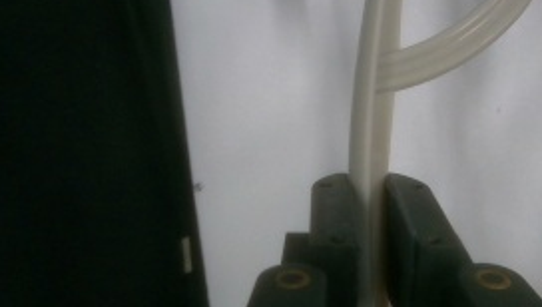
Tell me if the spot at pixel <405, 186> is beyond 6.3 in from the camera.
No
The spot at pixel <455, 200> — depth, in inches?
5.6 in
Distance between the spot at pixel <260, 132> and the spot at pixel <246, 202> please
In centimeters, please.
2.7 cm
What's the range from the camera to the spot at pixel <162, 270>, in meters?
0.169 m
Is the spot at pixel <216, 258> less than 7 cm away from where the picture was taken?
No
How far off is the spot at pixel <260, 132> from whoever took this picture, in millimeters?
167 mm
